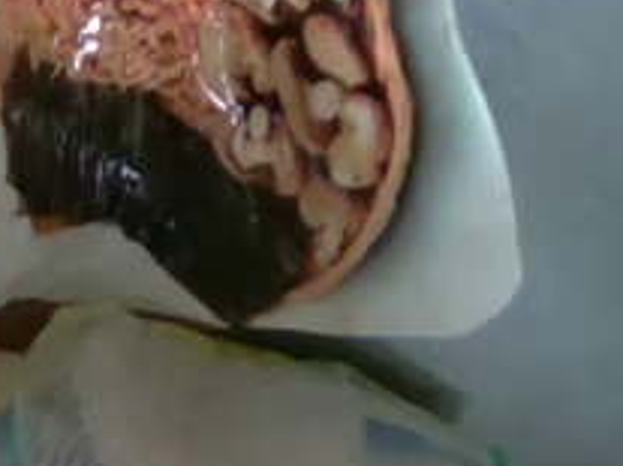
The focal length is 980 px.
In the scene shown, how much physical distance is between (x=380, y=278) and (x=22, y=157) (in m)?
0.036

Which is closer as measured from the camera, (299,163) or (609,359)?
(299,163)

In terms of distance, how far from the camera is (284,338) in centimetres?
9.7

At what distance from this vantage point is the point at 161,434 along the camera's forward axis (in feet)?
0.261

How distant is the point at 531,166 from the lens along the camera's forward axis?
0.321 feet

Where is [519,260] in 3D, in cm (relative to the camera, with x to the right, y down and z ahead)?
(1.9, 0.3, 10.1)

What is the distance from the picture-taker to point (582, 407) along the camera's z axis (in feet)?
0.359

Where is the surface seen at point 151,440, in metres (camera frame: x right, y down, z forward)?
(-0.013, 0.017, 0.078)

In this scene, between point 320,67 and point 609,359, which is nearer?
point 320,67

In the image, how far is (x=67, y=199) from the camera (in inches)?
3.08

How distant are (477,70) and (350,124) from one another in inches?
0.63

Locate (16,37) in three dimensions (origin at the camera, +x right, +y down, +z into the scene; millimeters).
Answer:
(-23, -16, 76)

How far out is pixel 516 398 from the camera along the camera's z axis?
0.351 feet

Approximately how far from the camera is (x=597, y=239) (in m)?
0.103

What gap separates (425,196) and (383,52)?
0.015 meters

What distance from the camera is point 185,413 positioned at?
0.083 m

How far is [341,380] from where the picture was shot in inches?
3.81

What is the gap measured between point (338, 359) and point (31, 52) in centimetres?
4.4

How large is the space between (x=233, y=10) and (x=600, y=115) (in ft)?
0.124

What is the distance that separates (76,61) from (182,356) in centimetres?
2.9

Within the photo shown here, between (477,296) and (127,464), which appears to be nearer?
(127,464)
